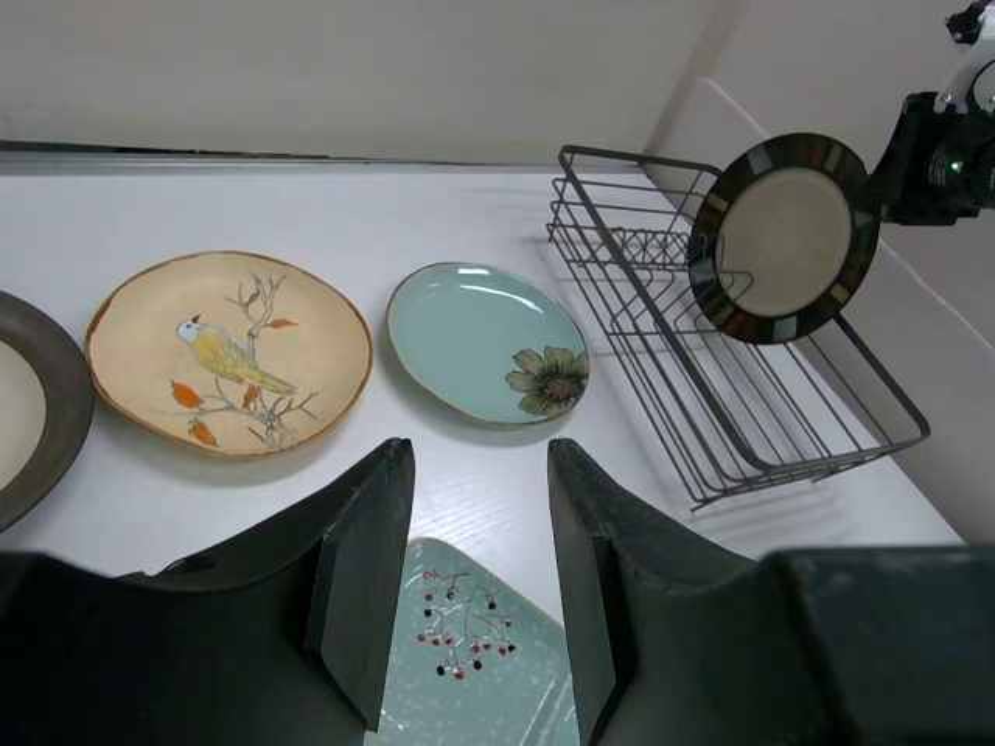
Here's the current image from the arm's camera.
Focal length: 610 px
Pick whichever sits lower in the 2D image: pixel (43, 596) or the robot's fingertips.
pixel (43, 596)

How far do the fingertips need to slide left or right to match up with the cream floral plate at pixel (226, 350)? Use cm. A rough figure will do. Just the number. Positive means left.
+21

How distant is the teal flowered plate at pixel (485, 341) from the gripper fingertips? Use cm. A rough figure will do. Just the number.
43

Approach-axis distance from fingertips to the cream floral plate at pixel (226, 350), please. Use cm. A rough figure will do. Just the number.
23

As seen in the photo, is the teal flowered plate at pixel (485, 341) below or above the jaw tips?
above

